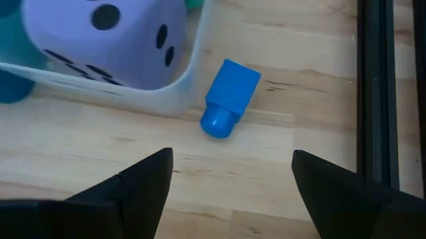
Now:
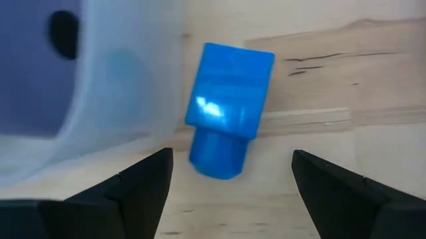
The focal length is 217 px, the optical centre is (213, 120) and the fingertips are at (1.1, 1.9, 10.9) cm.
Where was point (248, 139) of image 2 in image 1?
[238, 116]
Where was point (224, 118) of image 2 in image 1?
[228, 101]
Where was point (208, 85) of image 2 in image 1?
[222, 81]
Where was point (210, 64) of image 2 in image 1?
[225, 70]
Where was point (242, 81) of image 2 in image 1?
[241, 84]
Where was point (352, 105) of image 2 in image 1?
[296, 115]
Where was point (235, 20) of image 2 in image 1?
[241, 50]
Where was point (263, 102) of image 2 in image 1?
[250, 98]
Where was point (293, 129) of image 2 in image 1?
[260, 121]
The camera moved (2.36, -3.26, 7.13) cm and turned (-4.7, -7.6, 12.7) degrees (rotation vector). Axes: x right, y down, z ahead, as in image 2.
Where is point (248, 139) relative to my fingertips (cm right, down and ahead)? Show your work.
Same point in image 1: (238, 116)
Lens distortion: small
With the camera's turn undone = (238, 116) rotated by (4.7, 7.6, -12.7) degrees = (264, 89)
Parallax in y = 89 − 139 = -50 px
Pixels from centre = 89 − 120 = -31 px
Depth = (focal length × move down − pixels from centre × move ahead) ÷ parallax = (217 × (-3.26) − (-31) × 7.13) ÷ (-50) = (-707.42 − (-221.03)) ÷ (-50) = -486.39 ÷ (-50) = 9.7 cm
Right of the camera = (x − centre x) × depth ÷ focal length = (248 − 213) × 9.7 ÷ 217 = 1.6 cm
Down from the camera = (y − centre y) × depth ÷ focal length = (139 − 120) × 9.7 ÷ 217 = 0.8 cm
From the fingertips = (right, down, depth) − fingertips = (1.6, 0.8, 9.7) − (1.1, 1.9, 10.9) = (0.5, -1.1, -1.2) cm
Between the fingers? maybe
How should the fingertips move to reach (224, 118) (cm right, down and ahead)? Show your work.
Same point in image 1: (228, 101)
Lens distortion: small
With the camera's turn undone = (228, 101) rotated by (4.7, 7.6, -12.7) degrees = (251, 76)
Parallax in y = 76 − 118 = -42 px
Pixels from centre = 76 − 120 = -44 px
Depth = (focal length × move down − pixels from centre × move ahead) ÷ parallax = (217 × (-3.26) − (-44) × 7.13) ÷ (-42) = (-707.42 − (-313.72)) ÷ (-42) = -393.7 ÷ (-42) = 9.4 cm
Right of the camera = (x − centre x) × depth ÷ focal length = (224 − 213) × 9.4 ÷ 217 = 0.5 cm
Down from the camera = (y − centre y) × depth ÷ focal length = (118 − 120) × 9.4 ÷ 217 = -0.1 cm
From the fingertips = (right, down, depth) − fingertips = (0.5, -0.1, 9.4) − (1.1, 1.9, 10.9) = (-0.6, -2.0, -1.5) cm
Between the fingers? no
